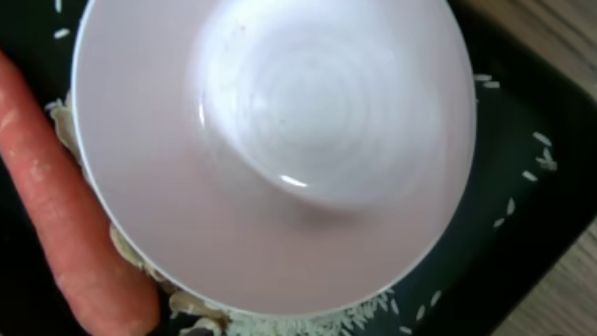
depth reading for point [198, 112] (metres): 0.20
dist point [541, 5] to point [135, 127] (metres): 0.14
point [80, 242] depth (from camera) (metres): 0.20
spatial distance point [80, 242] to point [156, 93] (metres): 0.07
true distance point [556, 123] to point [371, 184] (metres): 0.07
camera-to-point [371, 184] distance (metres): 0.18
